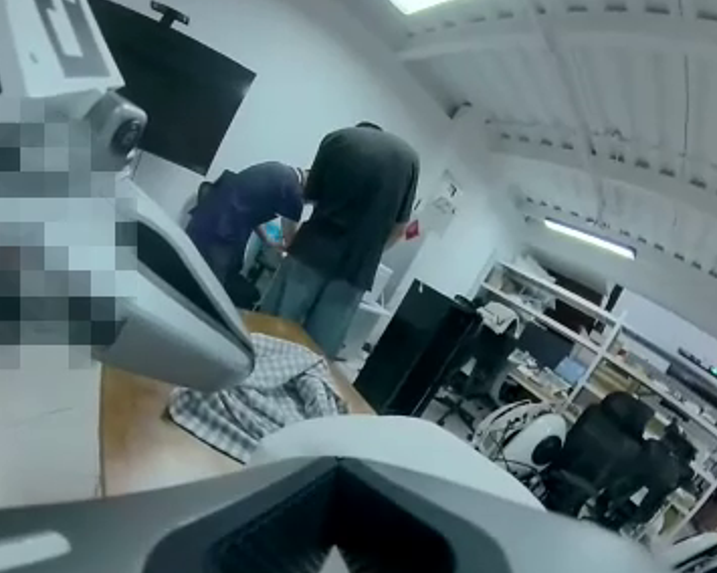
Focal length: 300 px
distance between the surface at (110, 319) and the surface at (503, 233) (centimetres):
464
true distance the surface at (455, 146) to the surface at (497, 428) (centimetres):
276
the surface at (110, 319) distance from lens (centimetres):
9
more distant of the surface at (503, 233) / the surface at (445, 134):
surface at (503, 233)
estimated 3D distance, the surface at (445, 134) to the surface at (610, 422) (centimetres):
297
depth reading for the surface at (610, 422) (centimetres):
128
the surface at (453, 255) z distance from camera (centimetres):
368
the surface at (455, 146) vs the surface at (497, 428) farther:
surface at (455, 146)
